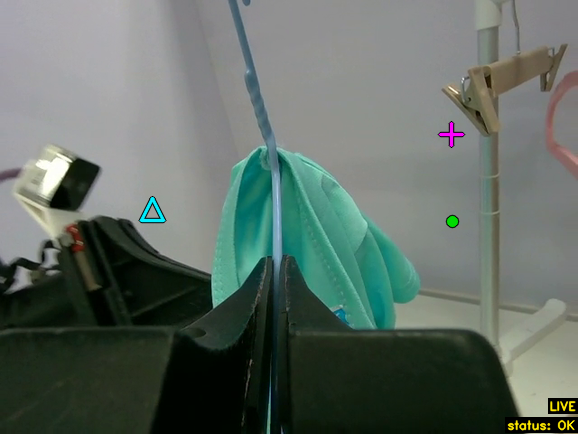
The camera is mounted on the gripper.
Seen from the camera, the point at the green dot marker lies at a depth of 68.4 cm.
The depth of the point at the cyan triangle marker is 79.3 cm.
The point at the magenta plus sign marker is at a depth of 63.0 cm.
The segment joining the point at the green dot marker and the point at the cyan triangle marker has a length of 63.1 cm.
